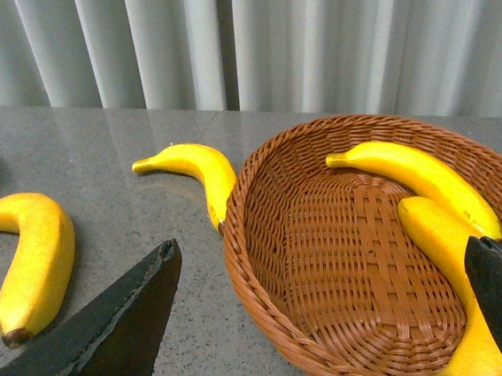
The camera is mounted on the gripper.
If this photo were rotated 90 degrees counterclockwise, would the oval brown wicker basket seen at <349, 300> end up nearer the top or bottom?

top

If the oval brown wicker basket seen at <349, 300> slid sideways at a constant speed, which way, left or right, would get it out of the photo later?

left

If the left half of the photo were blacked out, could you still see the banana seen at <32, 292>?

no

